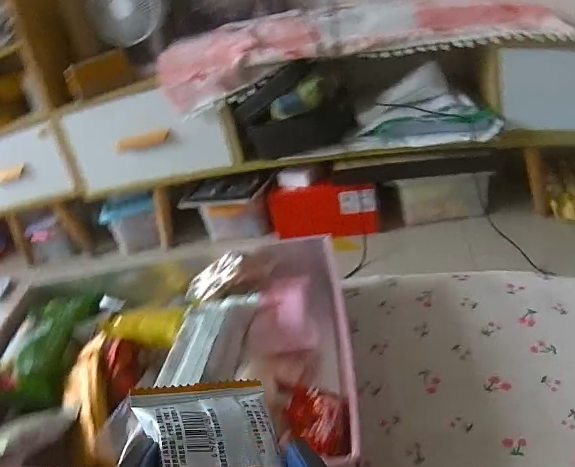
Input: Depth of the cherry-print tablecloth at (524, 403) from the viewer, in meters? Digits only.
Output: 0.252
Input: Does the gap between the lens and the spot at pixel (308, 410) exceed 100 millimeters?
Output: yes
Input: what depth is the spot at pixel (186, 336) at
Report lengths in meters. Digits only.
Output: 0.262
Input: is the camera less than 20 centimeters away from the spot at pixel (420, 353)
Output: no
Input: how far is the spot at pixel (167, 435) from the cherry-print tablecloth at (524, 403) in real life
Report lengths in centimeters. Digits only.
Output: 21.6
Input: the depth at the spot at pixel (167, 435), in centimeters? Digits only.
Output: 12.6
